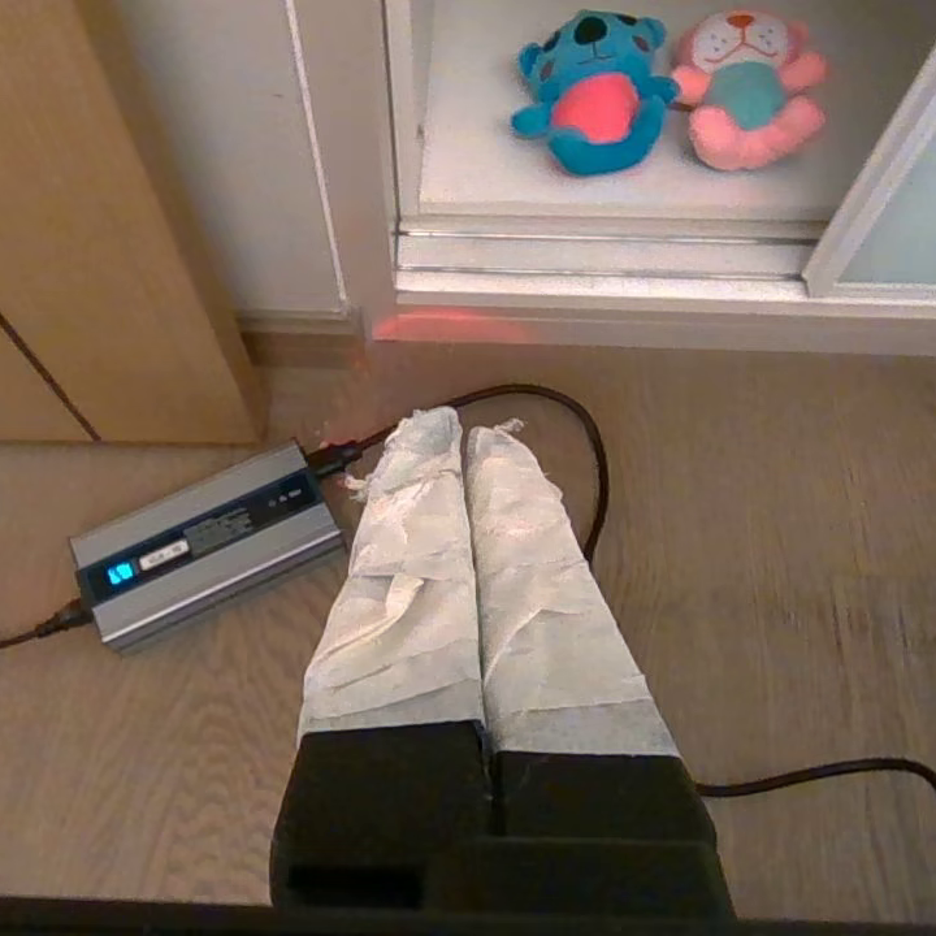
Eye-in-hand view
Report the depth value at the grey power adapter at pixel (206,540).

The depth is 75.1 centimetres.

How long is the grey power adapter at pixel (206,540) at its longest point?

22.6 centimetres end to end.

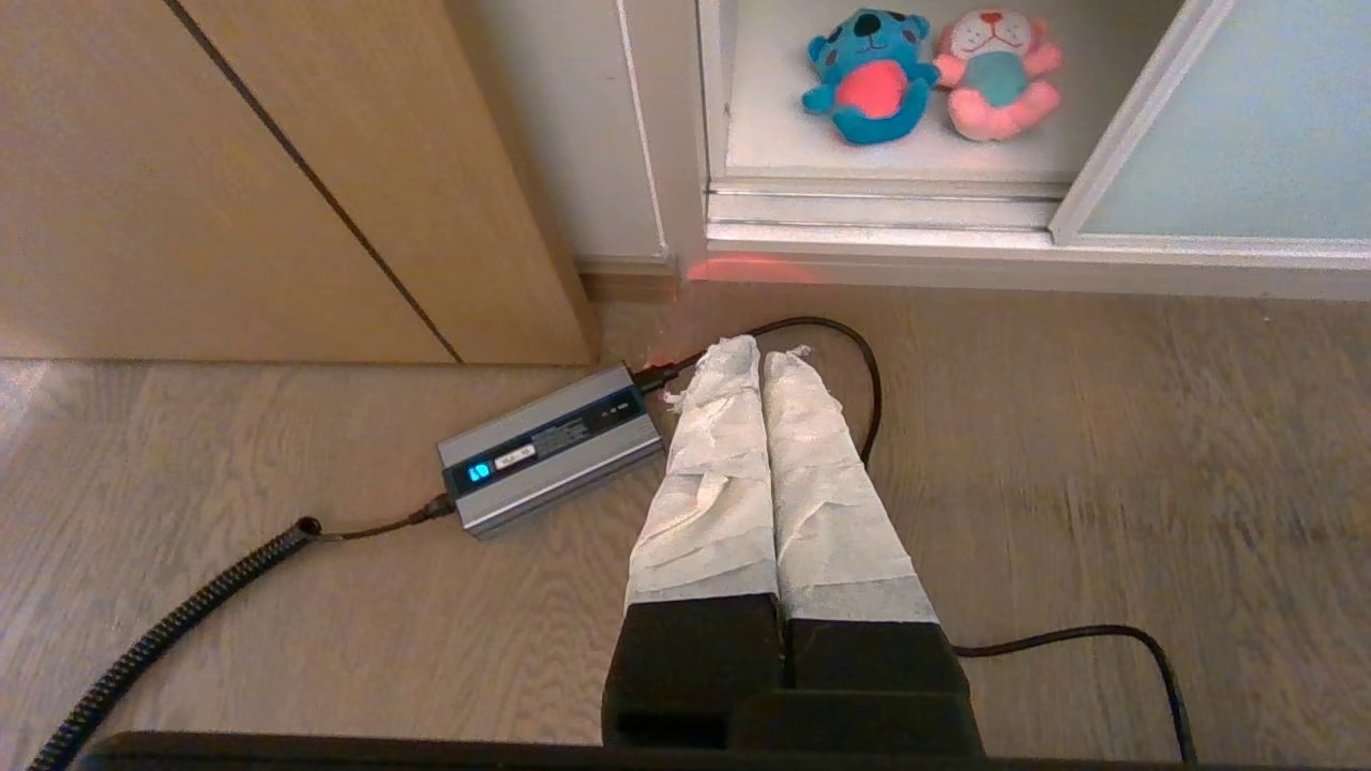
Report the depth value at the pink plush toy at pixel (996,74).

The depth is 78.9 centimetres.

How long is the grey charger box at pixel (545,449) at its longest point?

22.7 centimetres end to end.

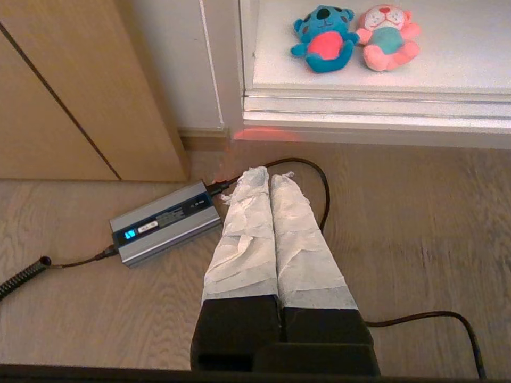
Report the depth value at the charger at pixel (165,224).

The depth is 74.9 centimetres.

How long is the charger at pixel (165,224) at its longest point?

22.8 centimetres end to end.

